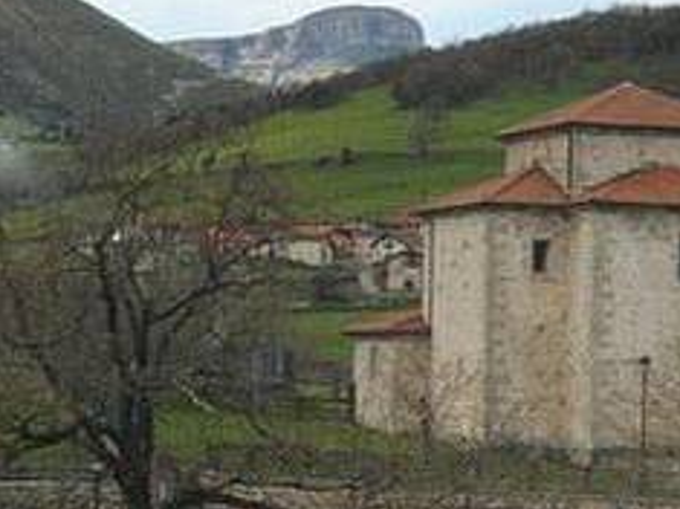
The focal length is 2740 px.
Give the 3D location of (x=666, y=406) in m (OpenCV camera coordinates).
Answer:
(7.17, 3.34, 59.81)

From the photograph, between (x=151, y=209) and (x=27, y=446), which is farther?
(x=151, y=209)

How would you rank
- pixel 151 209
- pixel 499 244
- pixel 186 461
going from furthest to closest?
pixel 499 244 → pixel 186 461 → pixel 151 209

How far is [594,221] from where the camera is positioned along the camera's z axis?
60.3 metres

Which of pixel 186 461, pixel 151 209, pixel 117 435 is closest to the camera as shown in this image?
pixel 117 435

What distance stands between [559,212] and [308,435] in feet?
25.8

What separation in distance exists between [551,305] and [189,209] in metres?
28.1

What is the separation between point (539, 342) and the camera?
61.5 m

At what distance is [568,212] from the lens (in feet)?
202

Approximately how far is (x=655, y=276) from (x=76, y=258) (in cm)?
3447

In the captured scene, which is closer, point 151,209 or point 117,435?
point 117,435

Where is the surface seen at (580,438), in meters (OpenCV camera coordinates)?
(5.30, 4.07, 60.32)

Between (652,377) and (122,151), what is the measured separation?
73.0 ft

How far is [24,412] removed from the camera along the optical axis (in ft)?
88.3

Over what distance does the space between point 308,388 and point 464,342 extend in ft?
39.7

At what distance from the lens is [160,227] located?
29585mm

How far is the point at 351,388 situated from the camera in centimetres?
7174

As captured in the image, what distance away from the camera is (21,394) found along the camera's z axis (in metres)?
27.6

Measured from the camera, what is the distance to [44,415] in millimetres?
26084

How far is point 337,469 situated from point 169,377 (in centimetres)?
1976

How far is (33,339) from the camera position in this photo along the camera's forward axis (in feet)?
78.5

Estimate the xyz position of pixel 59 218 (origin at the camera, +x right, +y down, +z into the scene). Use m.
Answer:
(-3.35, -0.43, 33.30)
